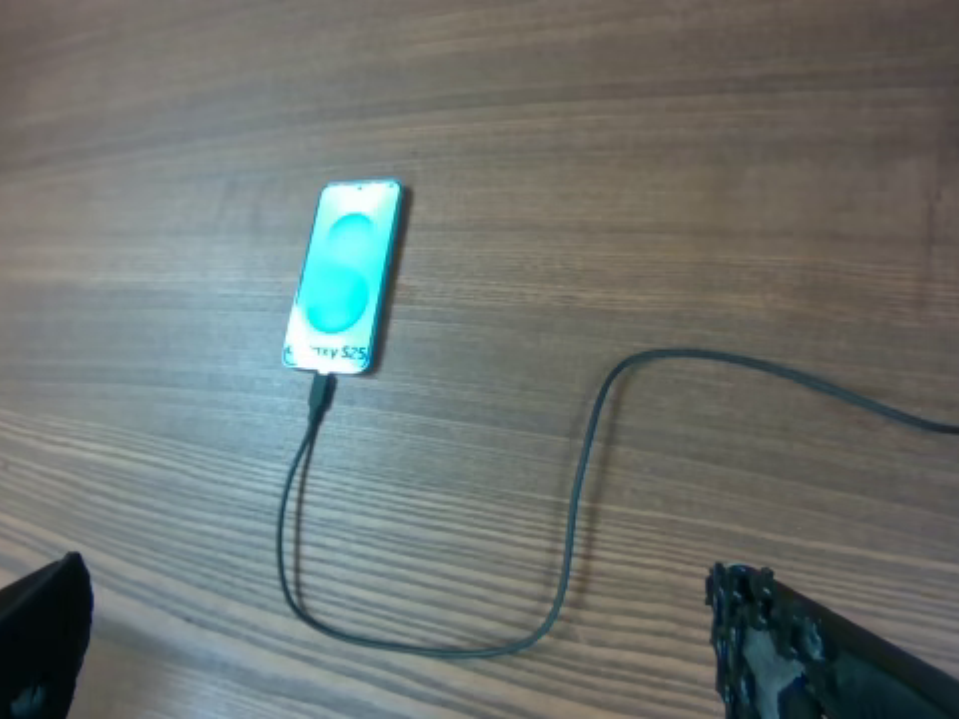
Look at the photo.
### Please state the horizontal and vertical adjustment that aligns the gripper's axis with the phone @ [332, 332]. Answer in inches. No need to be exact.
You'd move 2 in to the left and 4 in down.

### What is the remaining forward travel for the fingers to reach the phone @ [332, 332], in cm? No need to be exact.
Estimated 35 cm.

